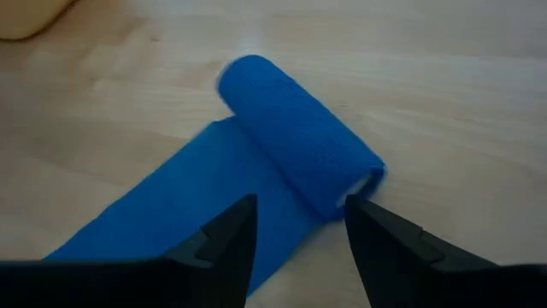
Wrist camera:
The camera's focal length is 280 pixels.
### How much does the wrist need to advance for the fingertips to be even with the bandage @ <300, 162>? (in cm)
2.2 centimetres

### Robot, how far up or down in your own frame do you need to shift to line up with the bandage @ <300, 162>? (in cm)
up: 0.8 centimetres

